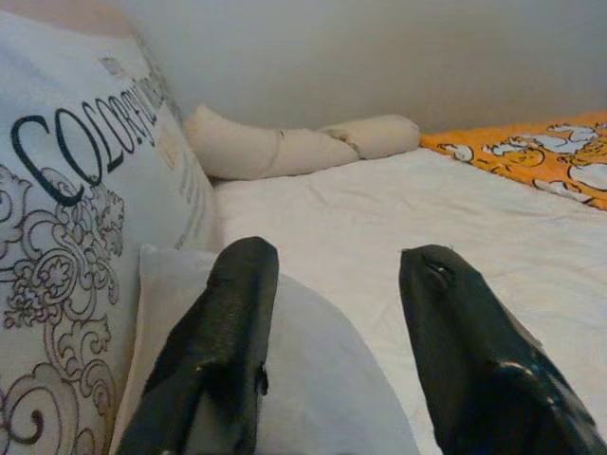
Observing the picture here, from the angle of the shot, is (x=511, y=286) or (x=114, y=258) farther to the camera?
(x=511, y=286)

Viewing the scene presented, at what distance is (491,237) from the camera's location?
701 millimetres

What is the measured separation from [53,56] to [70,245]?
203 mm

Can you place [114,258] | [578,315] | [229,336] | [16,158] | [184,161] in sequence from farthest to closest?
[184,161]
[578,315]
[114,258]
[16,158]
[229,336]

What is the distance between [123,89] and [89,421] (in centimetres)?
41.7

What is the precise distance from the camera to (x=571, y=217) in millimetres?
738

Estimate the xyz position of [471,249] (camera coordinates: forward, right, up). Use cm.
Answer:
(66.6, 28.1, -3.6)

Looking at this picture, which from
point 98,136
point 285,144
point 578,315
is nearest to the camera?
point 98,136

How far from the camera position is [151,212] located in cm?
35.6

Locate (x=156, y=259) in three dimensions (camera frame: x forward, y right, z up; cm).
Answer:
(30.6, -12.0, -2.4)

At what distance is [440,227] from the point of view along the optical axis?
0.752m

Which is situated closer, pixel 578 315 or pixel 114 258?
pixel 114 258

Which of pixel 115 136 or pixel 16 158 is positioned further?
pixel 115 136

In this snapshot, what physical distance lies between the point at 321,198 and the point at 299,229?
0.531 feet

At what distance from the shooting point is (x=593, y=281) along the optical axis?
0.563m

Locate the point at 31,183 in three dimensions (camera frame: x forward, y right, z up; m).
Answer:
(0.204, -0.146, 0.024)

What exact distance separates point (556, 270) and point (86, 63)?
679 millimetres

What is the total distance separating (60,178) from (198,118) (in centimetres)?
80.0

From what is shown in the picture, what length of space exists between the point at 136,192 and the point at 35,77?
4.27 inches

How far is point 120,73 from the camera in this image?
0.509 meters

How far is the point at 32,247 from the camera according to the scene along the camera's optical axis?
183 millimetres

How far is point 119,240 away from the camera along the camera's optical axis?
265mm

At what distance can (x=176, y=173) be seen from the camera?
531mm
